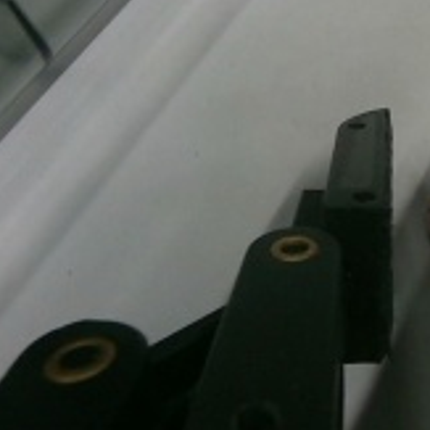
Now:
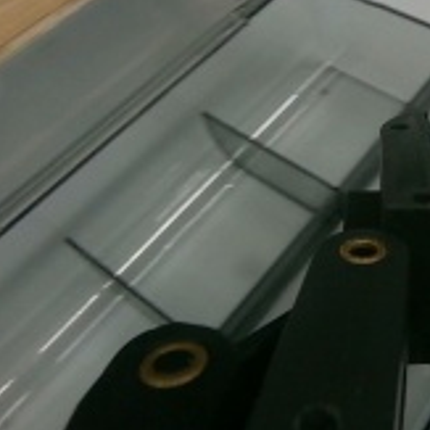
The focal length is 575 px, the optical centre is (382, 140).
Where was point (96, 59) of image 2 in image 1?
out of view
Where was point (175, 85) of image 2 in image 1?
out of view
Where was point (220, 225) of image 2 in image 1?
out of view
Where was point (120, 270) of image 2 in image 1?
out of view
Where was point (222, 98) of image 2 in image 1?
out of view
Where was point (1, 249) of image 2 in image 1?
out of view
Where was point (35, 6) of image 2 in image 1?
out of view
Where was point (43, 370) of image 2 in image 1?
out of view
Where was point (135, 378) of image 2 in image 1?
on the gripper
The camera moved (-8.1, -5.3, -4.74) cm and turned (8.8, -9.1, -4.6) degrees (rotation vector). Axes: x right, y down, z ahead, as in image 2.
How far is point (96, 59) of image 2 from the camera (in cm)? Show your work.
Same point in image 1: out of view, so can't triangulate
Depth by eye ≈ 25.4 cm
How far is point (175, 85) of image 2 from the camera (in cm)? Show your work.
Same point in image 1: out of view, so can't triangulate
Depth by eye ≈ 18.9 cm
